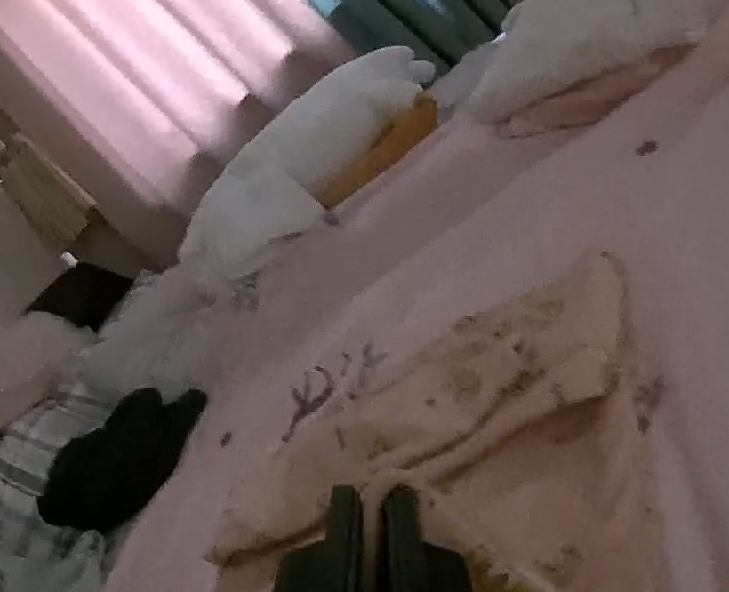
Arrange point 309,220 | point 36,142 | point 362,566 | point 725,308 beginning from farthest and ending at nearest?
point 36,142
point 309,220
point 725,308
point 362,566

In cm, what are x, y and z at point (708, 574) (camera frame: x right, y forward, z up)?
(11.7, 13.9, -9.1)

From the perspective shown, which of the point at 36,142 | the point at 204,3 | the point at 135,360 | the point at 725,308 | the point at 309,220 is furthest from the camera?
the point at 36,142

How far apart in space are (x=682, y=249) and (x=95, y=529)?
32.99 inches

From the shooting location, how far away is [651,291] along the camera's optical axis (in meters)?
0.279

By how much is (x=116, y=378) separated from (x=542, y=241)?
0.936 m

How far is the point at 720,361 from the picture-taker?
204 mm

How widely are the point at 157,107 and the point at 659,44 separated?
1.485m

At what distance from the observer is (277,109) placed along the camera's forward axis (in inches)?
58.05

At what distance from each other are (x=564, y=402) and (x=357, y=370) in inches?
11.50

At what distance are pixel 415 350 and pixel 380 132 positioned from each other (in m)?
0.491

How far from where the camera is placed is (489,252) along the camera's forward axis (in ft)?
1.603

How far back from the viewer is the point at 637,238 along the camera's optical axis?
32.7 cm

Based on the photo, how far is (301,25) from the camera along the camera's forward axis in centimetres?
134.9

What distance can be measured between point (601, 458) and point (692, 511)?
55 mm

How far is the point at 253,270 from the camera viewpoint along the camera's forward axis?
2.870ft

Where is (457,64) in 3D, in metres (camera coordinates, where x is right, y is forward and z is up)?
(0.213, 1.189, 0.550)

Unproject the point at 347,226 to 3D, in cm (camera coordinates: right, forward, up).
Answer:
(-2.5, 77.2, 10.0)

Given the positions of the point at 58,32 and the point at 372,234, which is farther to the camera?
the point at 58,32

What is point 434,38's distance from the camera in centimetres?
127.3

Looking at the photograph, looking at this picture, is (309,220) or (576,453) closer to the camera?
(576,453)

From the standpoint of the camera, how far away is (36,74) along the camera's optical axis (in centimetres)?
149.7

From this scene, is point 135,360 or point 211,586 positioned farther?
point 135,360
